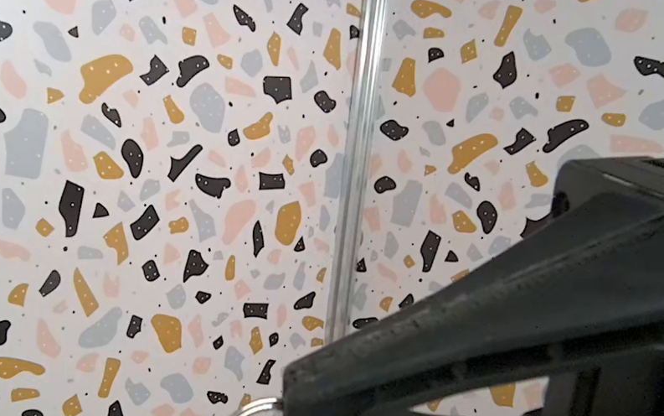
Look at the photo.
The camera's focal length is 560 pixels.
**depth of pixel <558, 27>
Answer in mm.**
822

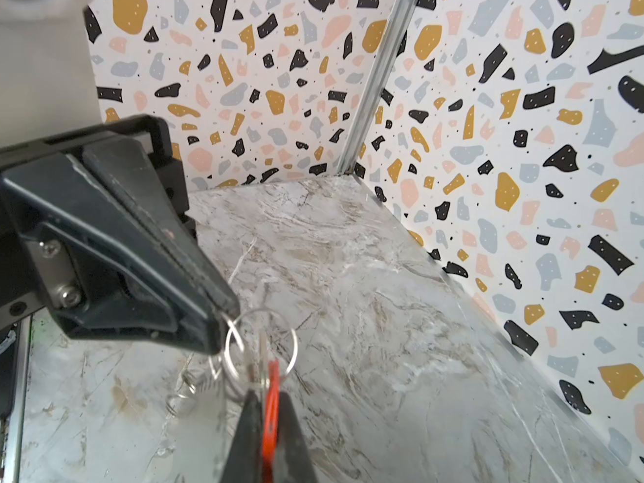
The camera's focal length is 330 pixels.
**depth of pixel <478, 201>
Answer in mm.**
684

